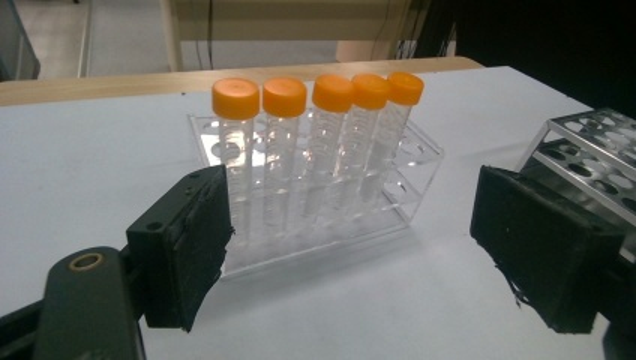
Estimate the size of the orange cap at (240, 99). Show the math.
Actual span ≈ 2.0 cm
Edge pixels: (212, 99), (258, 99)
Span in pixels = 258 - 212 = 46 px
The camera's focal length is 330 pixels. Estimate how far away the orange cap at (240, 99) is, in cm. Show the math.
Distance = focal length * actual span / span in pixels = 330 * 2.0 / 46 = 14.3 cm
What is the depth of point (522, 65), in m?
1.209
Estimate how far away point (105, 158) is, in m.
0.274
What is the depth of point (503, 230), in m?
0.085
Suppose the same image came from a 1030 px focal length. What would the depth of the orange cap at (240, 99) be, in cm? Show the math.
Distance = focal length * actual span / span in pixels = 1030 * 2.0 / 46 = 44.8 cm
